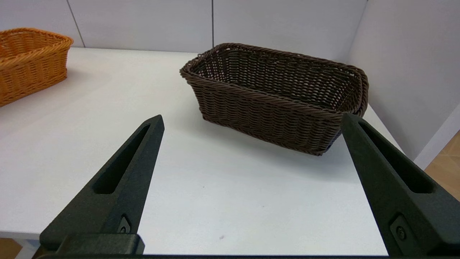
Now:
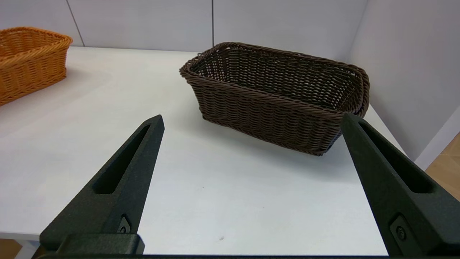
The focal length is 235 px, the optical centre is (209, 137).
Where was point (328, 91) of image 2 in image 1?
[327, 91]
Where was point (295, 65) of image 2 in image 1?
[295, 65]
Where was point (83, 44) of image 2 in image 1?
[84, 45]
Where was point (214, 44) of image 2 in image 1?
[214, 44]
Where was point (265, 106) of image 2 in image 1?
[264, 106]
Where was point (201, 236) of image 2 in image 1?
[202, 236]
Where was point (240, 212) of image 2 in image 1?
[240, 211]
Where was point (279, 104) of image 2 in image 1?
[279, 104]
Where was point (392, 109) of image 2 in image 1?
[391, 109]
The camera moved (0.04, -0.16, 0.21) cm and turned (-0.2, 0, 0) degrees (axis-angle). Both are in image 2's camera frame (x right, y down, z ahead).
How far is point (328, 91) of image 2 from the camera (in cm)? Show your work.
Same point in image 1: (327, 91)
Lens distortion: too large to triangulate
Estimated depth ≈ 47.6 cm
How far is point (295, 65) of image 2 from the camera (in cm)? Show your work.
Same point in image 1: (295, 65)
Lens distortion: small
With the camera's turn undone = (295, 65) rotated by (0.2, 0, 0) degrees = (295, 64)
Parallax in y = 64 − 65 = -1 px, too small to triangulate
Estimated depth ≈ 48.6 cm
